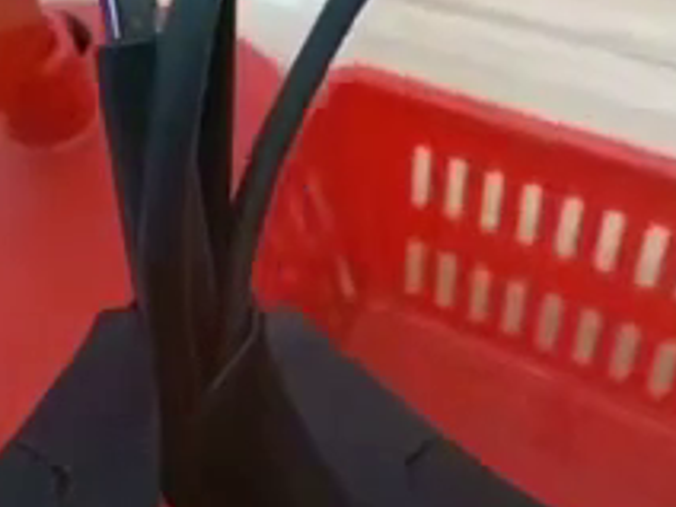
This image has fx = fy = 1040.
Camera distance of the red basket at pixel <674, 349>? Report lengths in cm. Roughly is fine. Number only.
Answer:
21
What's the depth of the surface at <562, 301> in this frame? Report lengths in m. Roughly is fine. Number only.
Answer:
0.22
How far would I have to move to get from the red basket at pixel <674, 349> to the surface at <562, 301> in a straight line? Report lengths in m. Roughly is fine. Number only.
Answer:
0.02
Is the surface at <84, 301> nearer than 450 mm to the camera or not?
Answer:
Yes.
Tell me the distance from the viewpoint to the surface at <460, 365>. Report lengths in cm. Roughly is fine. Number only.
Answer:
23
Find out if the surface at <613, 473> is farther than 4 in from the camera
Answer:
Yes.
